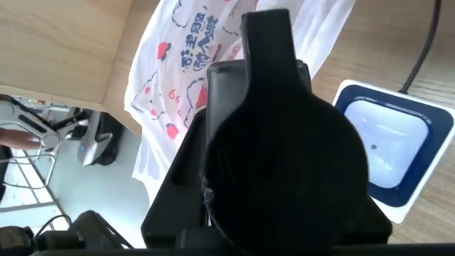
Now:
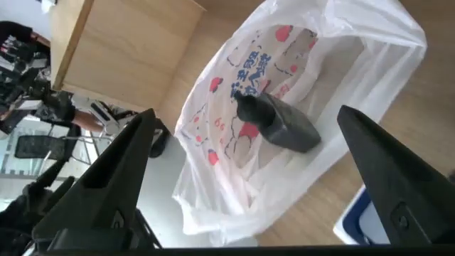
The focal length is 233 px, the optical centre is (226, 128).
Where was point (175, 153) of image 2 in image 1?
[130, 156]
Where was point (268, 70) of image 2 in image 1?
[217, 33]
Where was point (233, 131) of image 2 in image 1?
[190, 101]
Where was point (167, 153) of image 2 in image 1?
[121, 157]
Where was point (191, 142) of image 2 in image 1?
[146, 116]
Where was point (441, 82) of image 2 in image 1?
[377, 18]
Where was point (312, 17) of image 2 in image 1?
out of view
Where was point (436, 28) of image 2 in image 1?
out of view
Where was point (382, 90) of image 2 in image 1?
[330, 25]
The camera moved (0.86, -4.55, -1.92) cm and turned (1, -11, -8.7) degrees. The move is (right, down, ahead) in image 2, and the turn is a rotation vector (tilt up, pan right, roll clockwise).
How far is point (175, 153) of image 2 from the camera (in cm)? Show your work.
Same point in image 1: (130, 156)
Lens distortion: small
Corrected for the turn = (130, 156) rotated by (-1, 11, 8.7) degrees = (176, 148)
Disparity in y = 148 − 153 = -5 px, too small to triangulate
Estimated depth ≈ 170.6 cm
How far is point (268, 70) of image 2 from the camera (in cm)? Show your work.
Same point in image 1: (217, 33)
Lens distortion: small
Corrected for the turn = (217, 33) rotated by (-1, 11, 8.7) degrees = (276, 39)
Disparity in y = 39 − 70 = -31 px
Pixels from centre = 39 − 128 = -89 px
Depth = (focal length × move down − pixels from centre × move ahead) / disparity = (233 × (-4.55) − (-89) × (-1.92)) / (-31) = (-1060.15 − 170.88) / (-31) = -1231.03 / (-31) = 39.7 cm
